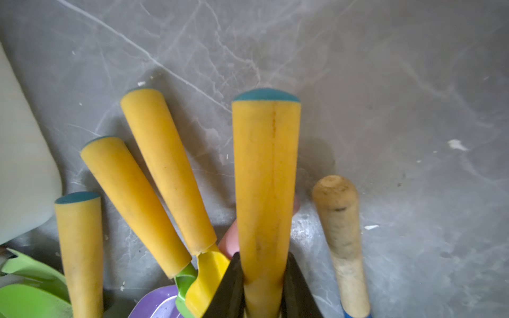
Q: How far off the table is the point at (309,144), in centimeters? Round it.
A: ~0 cm
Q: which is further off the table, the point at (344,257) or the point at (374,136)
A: The point at (344,257)
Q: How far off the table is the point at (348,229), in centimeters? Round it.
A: ~3 cm
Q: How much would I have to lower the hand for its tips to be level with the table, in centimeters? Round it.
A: ~4 cm
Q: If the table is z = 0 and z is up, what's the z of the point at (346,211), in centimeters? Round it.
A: ~3 cm
